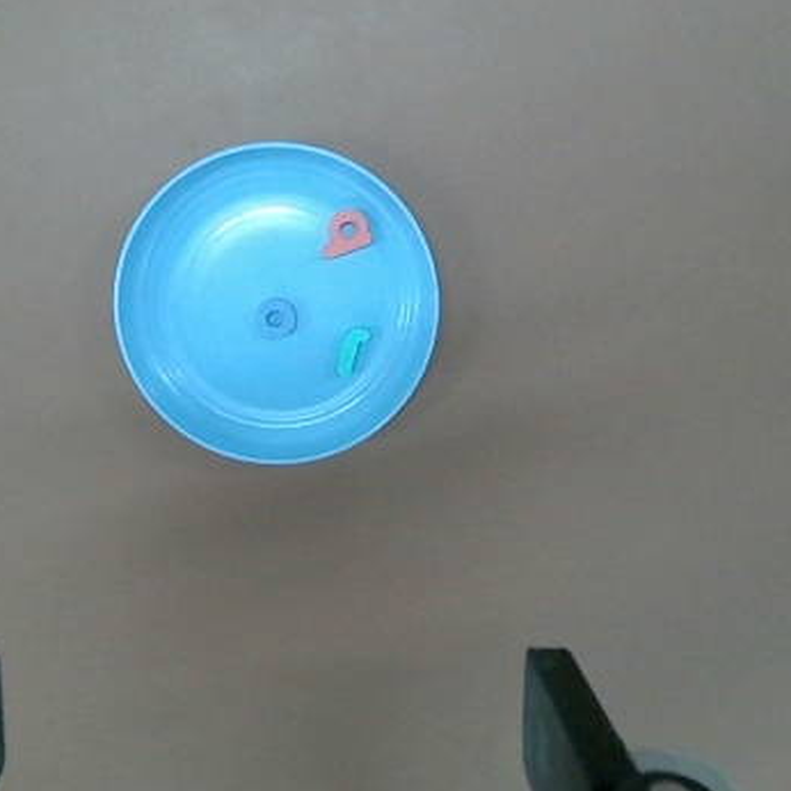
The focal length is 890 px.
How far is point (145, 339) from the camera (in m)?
0.549
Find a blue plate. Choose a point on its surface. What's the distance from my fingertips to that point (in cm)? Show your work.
Where the fingertips would meet: at (267, 667), depth ≈ 16.4 cm
Blue plate: at (277, 275), depth ≈ 55.6 cm
Ahead = object depth − fingertip depth = 55.6 − 16.4 = 39.2 cm
Right of the fingertips ≈ -1.8 cm
Down from the fingertips ≈ -9.8 cm
Straight-line distance = √(ahead² + right² + down²) = √(39.2² + (-1.8)² + (-9.8)²) = 40.4 cm
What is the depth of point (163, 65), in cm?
53.6
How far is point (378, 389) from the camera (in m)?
0.559
